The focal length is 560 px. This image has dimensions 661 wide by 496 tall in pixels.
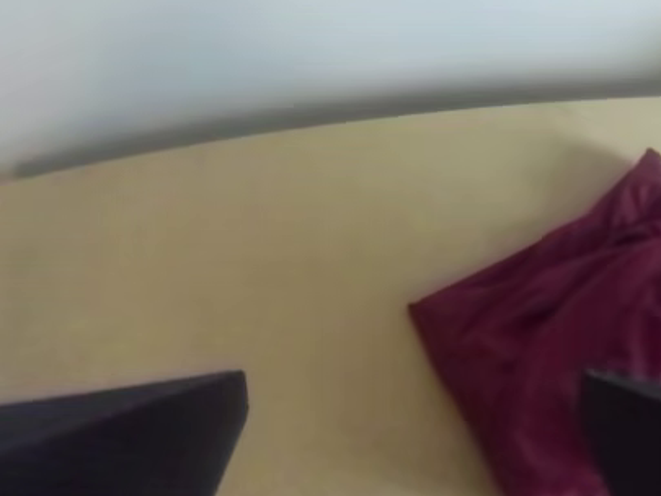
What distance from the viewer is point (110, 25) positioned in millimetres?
520

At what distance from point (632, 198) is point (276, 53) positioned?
386 mm

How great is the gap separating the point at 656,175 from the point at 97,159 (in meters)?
0.626

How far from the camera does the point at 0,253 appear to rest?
1.583 feet

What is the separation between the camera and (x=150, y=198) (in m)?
0.496

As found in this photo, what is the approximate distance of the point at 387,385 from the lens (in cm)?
37.4

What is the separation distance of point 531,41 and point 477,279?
346 millimetres

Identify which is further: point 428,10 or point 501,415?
point 428,10

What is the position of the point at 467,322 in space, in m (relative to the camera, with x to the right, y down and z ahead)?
(0.092, 0.051, 0.372)

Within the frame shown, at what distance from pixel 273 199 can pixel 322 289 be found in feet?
0.328

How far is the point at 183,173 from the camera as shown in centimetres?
50.9

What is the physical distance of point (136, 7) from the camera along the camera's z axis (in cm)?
50.8

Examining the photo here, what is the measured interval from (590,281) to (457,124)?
203mm

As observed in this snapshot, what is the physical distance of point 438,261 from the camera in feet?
1.396

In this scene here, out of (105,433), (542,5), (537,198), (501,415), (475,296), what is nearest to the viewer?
(105,433)

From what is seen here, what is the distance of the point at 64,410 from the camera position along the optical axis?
0.222 feet

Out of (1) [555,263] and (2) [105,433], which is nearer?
(2) [105,433]

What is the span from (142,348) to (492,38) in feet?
1.576

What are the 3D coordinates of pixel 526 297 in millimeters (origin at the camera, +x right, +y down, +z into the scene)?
(137, 35, 377)

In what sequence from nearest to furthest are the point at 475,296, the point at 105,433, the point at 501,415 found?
the point at 105,433 → the point at 501,415 → the point at 475,296

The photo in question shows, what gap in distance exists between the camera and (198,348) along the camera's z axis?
0.406m

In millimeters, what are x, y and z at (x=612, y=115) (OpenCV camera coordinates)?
(279, -135, 502)

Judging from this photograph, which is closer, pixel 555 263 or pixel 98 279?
pixel 555 263
